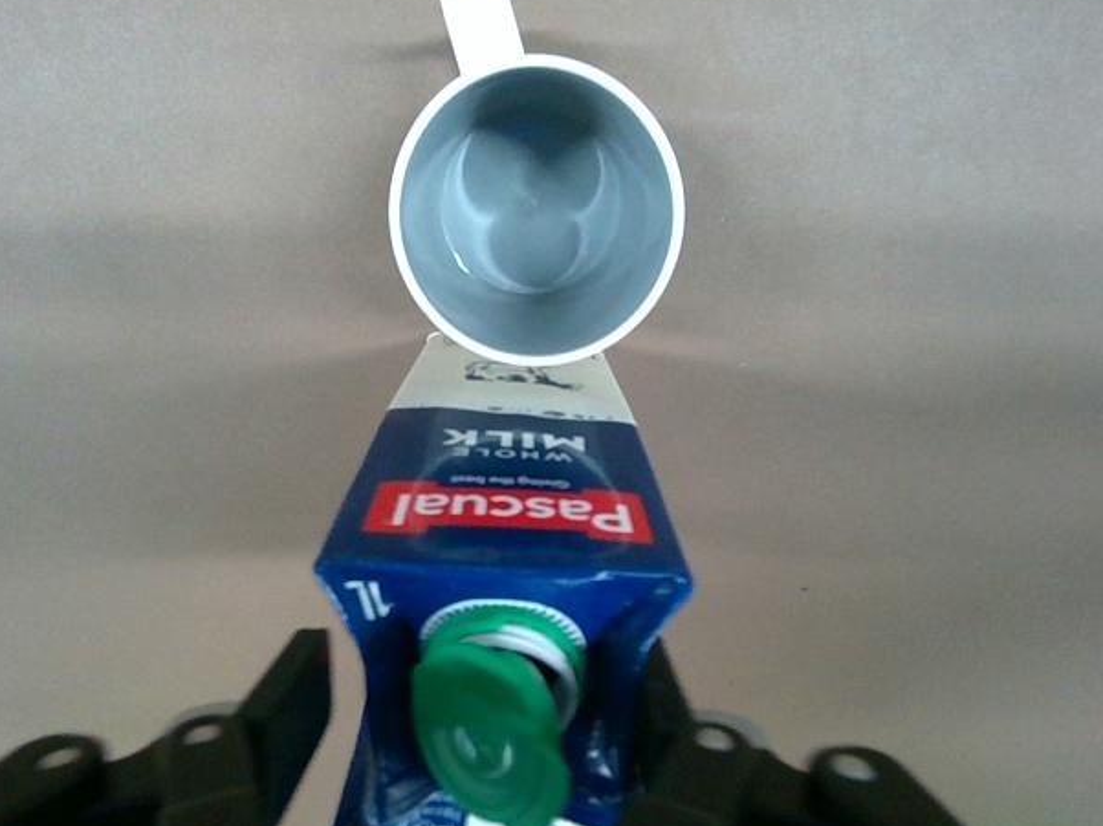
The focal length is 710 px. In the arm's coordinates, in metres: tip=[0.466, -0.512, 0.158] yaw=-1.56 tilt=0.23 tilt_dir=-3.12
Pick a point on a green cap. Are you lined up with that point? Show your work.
Green cap: pixel (486, 713)
Spot straight below the gripper: (477, 688)
Error right in the image ≈ 0.005 m
Error up in the image ≈ 0.026 m, after correcting for the viewing angle (in raw pixels, the point is below the landing spot)
Image right, in the arm's axes = (cos(yaw), sin(yaw)) = (cos(-1.56), sin(-1.56)) = (0.011, -1.000)
Image up, in the arm's axes = (-sin(yaw), cos(yaw)) = (1.000, 0.011)
Move = error right × image right + error up × image up = 0.005 × (0.011, -1.000) + 0.026 × (1.000, 0.011) = (0.026, -0.005) m
Goal = tip + move = (0.466, -0.512) + (0.026, -0.005) = (0.492, -0.517) m
Distance to move = √(0.026² + (-0.005)²) = 0.026 m
Lined up (within 0.02 m)? 0.026 ≥ 0.02, so no
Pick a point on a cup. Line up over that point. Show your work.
Cup: pixel (539, 187)
Spot straight below the gripper: (477, 688)
Error right in the image ≈ 0.021 m
Error up in the image ≈ 0.111 m
Image right, in the arm's axes = (cos(yaw), sin(yaw)) = (cos(-1.56), sin(-1.56)) = (0.011, -1.000)
Image up, in the arm's axes = (-sin(yaw), cos(yaw)) = (1.000, 0.011)
Move = error right × image right + error up × image up = 0.021 × (0.011, -1.000) + 0.111 × (1.000, 0.011) = (0.111, -0.020) m
Goal = tip + move = (0.466, -0.512) + (0.111, -0.020) = (0.577, -0.532) m
Distance to move = √(0.111² + (-0.020)²) = 0.113 m
Already lined up (within 0.02 m)? 0.113 ≥ 0.02, so no
